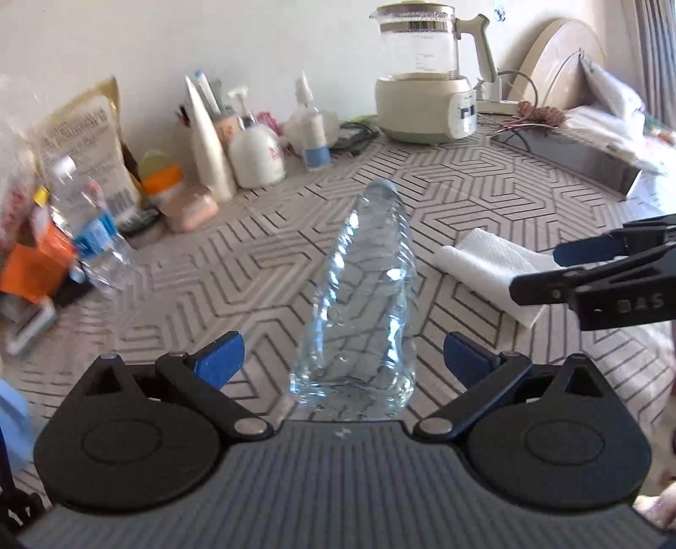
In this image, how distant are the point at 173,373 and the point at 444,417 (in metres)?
0.076

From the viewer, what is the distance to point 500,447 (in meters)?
0.050

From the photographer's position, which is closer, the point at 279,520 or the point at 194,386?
the point at 279,520

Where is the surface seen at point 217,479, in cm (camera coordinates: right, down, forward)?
(-2.2, 3.8, 4.5)

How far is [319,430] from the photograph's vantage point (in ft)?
0.202

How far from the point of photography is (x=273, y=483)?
0.046m

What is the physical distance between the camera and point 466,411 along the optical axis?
66 millimetres

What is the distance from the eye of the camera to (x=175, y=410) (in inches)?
2.43

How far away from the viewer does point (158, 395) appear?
84 millimetres

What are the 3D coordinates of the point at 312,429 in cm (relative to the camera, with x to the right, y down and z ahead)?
(-0.6, 3.4, 6.2)

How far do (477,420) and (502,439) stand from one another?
0.037ft

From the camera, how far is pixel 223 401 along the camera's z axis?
71 mm

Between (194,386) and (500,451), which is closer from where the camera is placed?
(500,451)

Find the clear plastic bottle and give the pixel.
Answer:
(363, 296)

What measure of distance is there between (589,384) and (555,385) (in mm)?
15

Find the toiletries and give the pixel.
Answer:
(254,148)

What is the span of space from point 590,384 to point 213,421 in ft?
0.337

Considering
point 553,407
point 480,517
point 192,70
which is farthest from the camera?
point 192,70

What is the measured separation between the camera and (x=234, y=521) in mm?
36
